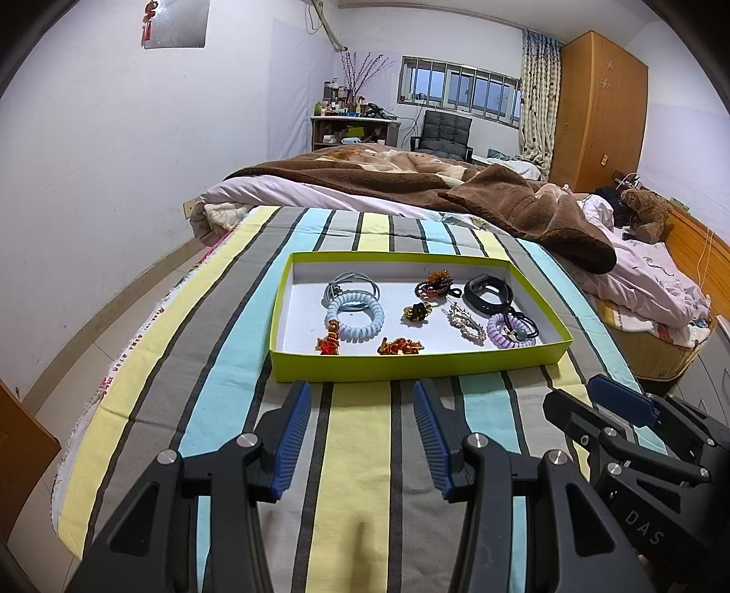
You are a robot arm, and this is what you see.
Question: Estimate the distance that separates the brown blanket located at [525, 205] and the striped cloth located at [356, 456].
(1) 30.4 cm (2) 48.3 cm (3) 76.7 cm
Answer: 3

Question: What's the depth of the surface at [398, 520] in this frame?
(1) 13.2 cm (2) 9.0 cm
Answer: 1

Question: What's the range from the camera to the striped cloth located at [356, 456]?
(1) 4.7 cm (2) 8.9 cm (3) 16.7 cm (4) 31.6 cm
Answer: 3

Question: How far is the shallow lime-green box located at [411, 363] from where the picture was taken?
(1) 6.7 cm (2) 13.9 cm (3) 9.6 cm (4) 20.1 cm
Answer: 4

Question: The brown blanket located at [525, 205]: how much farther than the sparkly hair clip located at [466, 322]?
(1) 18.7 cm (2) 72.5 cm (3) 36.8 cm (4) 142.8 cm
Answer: 3

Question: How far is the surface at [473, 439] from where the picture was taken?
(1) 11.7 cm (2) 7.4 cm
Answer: 2

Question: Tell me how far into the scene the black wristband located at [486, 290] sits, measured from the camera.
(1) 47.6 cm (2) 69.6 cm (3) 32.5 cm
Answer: 3

